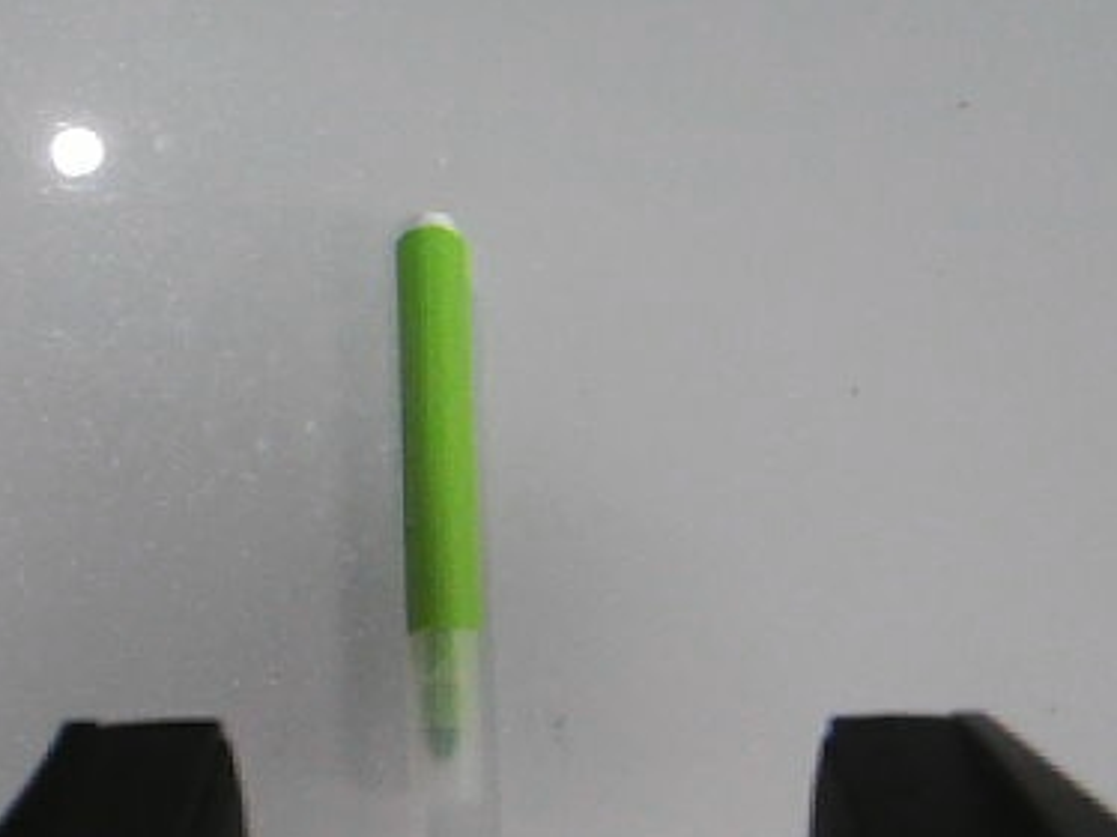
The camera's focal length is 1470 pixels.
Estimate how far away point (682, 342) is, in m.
0.347
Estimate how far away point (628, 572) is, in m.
0.328
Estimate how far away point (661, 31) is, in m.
0.375
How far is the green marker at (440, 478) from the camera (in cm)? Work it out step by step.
Real size ≈ 12.3 cm
Edge pixels: (431, 216), (451, 757)
Size in the image = √((451 - 431)² + (757 - 216)²) = 541 px
Distance from the camera = focal length × real size / size in the image = 1470 × 12.3 / 541 = 33.4 cm
